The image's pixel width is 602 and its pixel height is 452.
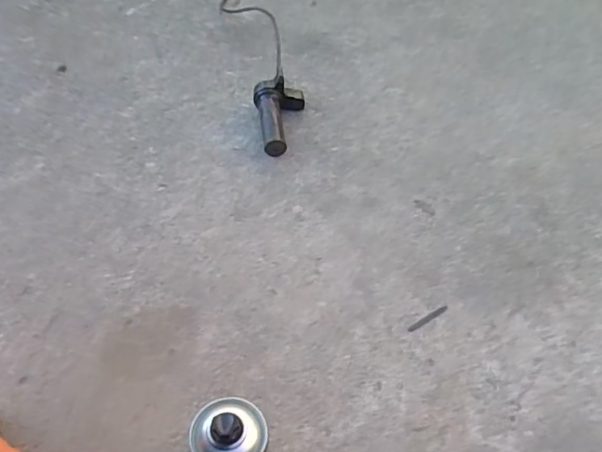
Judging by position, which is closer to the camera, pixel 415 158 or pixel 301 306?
pixel 301 306

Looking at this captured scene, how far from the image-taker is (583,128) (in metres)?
0.874

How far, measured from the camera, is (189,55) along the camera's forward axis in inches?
36.51

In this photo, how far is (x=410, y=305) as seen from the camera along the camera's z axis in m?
0.653

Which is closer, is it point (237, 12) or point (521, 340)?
point (521, 340)

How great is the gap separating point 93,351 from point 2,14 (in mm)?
733

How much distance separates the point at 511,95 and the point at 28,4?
88.8cm

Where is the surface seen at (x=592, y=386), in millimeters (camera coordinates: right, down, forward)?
(334, 184, 593)

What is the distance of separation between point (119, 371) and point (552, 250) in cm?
57.7

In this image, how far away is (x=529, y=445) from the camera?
551 millimetres

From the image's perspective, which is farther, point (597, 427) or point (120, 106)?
point (120, 106)

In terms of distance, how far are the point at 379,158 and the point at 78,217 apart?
44.1cm

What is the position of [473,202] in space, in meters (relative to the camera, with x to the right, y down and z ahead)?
(0.246, -0.032, 0.763)

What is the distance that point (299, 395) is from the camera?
1.904ft

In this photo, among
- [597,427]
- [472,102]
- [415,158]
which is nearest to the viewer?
[597,427]

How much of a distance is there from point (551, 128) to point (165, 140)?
0.610 metres

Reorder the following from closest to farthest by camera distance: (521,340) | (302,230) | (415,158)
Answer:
(521,340) < (302,230) < (415,158)

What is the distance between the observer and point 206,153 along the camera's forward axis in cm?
80.5

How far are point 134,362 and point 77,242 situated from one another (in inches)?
7.75

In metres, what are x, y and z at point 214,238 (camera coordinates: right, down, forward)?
(-0.118, 0.018, 0.713)

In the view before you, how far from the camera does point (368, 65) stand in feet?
3.074

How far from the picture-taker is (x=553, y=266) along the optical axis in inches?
27.39

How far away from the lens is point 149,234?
713 millimetres
